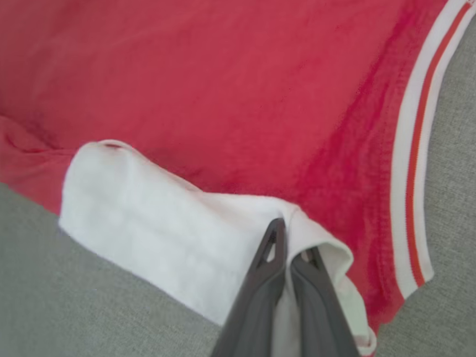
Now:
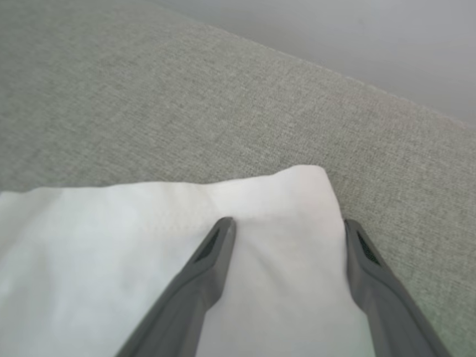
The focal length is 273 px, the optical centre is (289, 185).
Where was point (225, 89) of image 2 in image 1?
out of view
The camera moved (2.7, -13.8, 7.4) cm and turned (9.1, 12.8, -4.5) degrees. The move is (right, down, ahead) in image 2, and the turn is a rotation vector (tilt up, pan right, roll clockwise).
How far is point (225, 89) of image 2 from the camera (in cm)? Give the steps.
Same point in image 1: out of view, so can't triangulate
Depth ≈ 15.0 cm
